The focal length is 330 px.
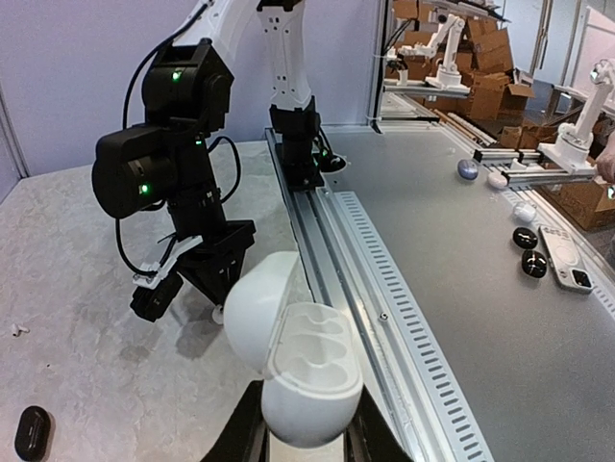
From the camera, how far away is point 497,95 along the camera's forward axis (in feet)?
10.82

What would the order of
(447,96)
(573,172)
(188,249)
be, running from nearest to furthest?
(188,249)
(573,172)
(447,96)

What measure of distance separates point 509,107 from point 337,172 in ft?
13.50

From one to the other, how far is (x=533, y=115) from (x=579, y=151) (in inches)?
162.02

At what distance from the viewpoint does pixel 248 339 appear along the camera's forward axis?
0.07 m

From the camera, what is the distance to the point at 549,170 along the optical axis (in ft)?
2.24

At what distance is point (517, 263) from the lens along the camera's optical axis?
456mm

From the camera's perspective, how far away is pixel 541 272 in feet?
1.36

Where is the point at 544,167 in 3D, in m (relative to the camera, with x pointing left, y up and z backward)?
(-0.689, 0.169, -0.760)

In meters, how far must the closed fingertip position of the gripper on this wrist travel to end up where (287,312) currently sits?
0.03

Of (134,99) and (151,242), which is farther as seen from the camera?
(134,99)

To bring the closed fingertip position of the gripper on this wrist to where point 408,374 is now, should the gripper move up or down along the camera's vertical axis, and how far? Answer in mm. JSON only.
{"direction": "down", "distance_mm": 108}

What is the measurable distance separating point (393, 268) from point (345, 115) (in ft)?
1.77

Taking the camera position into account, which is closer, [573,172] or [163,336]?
[163,336]

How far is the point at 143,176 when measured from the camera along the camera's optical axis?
0.24 metres

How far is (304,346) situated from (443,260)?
43.8cm

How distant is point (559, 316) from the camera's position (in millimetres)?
368

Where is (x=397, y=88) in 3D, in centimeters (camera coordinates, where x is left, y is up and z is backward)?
(-36.2, 54.2, -117.1)

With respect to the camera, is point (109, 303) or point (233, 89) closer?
point (109, 303)

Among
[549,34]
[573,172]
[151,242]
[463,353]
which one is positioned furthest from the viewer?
[549,34]

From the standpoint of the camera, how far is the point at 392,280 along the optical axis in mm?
431

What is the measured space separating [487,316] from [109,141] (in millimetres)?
467

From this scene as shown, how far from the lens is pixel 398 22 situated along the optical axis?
27.30 inches

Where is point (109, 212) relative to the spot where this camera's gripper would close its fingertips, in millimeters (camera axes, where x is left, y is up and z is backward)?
(169, 65, -156)

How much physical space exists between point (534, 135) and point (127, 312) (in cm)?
336.5

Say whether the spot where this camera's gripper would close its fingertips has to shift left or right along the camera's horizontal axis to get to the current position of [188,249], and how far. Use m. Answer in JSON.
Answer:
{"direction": "left", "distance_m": 0.115}

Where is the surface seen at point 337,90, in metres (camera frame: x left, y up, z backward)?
(-0.086, 0.353, -0.802)
